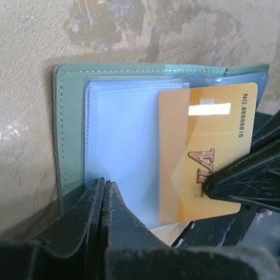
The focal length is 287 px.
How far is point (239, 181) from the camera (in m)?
0.160
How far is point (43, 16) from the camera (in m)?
0.116
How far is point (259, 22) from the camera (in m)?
0.325
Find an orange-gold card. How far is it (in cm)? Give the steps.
Pixel: (203, 144)
Edges: (159, 154), (246, 153)
Size in pixels = √((246 − 159)² + (154 − 153)²) = 87 px
Physical size ≈ 5.1 cm
Depth = focal length × physical size ÷ size in pixels = 287 × 5.1 ÷ 87 = 16.8 cm
